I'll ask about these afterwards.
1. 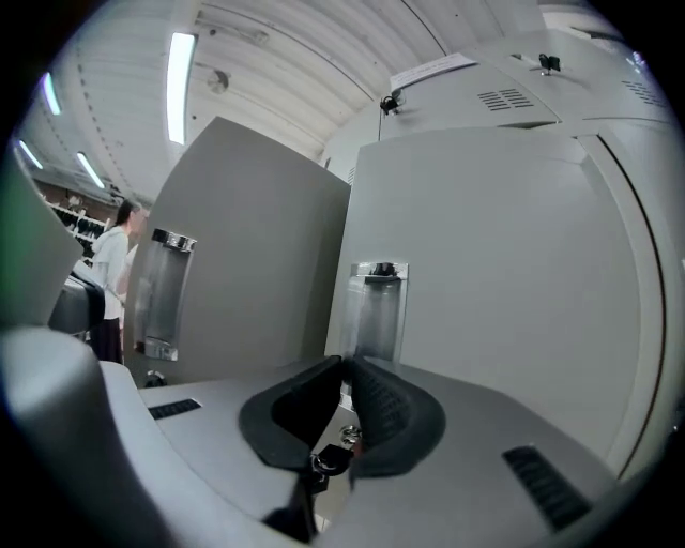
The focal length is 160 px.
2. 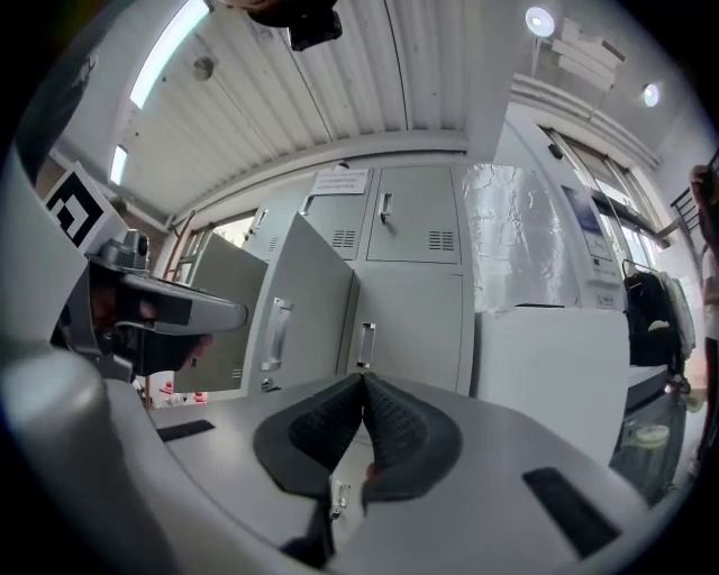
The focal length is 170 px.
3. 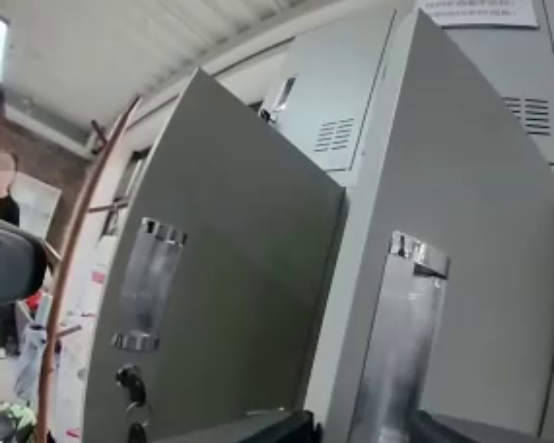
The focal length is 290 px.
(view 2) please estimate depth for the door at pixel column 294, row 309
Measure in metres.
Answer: approx. 0.279 metres
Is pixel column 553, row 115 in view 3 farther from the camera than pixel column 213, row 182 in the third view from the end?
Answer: yes
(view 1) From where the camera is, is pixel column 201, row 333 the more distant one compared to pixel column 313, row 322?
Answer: no
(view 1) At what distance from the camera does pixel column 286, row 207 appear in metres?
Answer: approx. 0.171 metres
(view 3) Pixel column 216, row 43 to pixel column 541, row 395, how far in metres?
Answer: approx. 2.760 metres
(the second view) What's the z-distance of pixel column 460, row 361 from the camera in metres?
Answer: approx. 0.340 metres
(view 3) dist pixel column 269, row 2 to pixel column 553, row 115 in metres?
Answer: approx. 2.071 metres
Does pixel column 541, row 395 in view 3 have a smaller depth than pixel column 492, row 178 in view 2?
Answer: yes
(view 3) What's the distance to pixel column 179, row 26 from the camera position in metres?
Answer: approx. 2.203 metres
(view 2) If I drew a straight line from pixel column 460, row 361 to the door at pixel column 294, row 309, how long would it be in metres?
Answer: approx. 0.369 metres
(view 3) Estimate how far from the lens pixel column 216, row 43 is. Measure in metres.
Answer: approx. 2.303 metres
